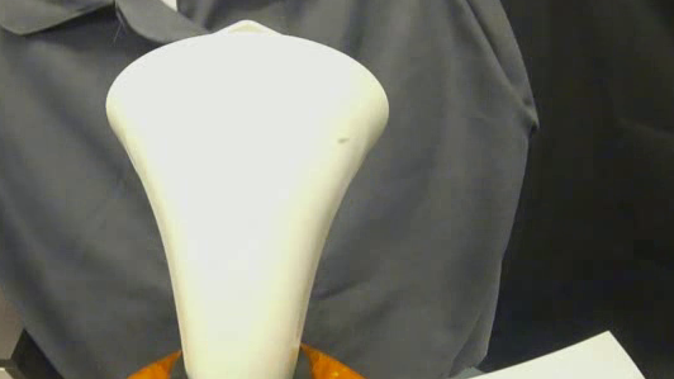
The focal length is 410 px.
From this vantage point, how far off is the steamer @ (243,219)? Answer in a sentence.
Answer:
Its depth is about 11.3 cm.
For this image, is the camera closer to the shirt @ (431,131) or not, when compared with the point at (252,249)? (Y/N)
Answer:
N.
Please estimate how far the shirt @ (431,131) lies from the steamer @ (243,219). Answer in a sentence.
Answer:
I'd say 20.6 cm.
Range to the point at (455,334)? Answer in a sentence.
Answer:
It's about 35.2 cm away.
